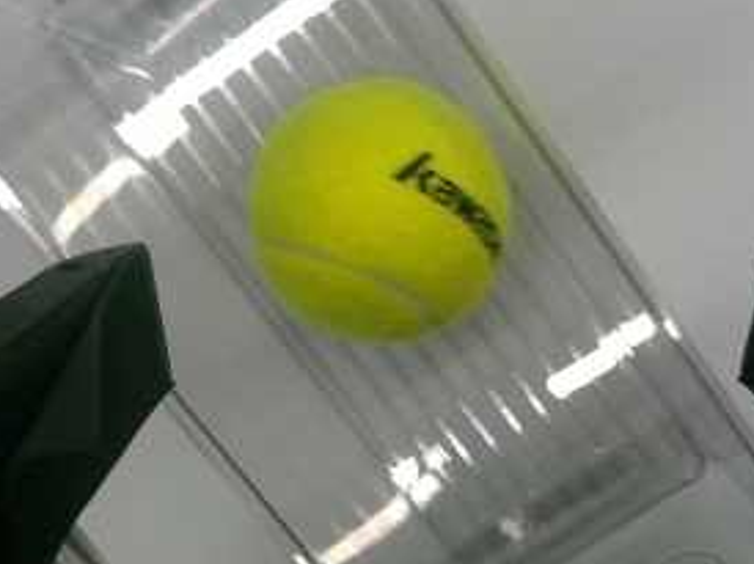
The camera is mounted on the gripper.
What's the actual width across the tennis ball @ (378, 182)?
It's about 0.059 m across.
